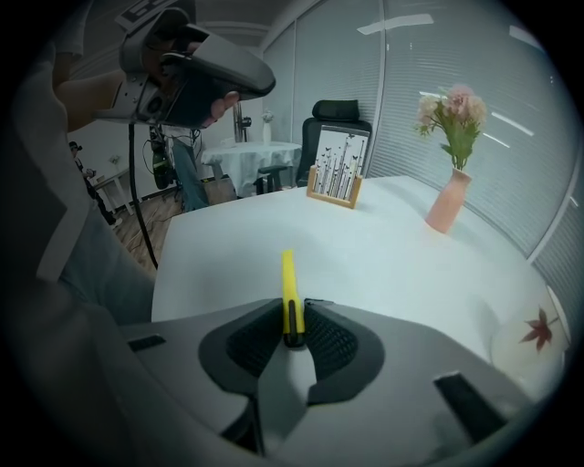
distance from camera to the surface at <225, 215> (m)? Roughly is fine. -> 0.22 meters
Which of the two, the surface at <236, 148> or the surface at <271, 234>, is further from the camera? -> the surface at <236, 148>
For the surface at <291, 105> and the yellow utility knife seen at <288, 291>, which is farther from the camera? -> the surface at <291, 105>
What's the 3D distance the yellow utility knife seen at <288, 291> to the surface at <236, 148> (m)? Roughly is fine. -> 1.30 meters
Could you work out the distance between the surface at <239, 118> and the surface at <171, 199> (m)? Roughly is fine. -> 1.82 meters
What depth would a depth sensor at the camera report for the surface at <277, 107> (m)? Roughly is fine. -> 1.57 meters
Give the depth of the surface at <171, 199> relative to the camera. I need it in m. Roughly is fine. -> 1.97 meters
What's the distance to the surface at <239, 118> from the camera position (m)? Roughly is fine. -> 1.72 meters
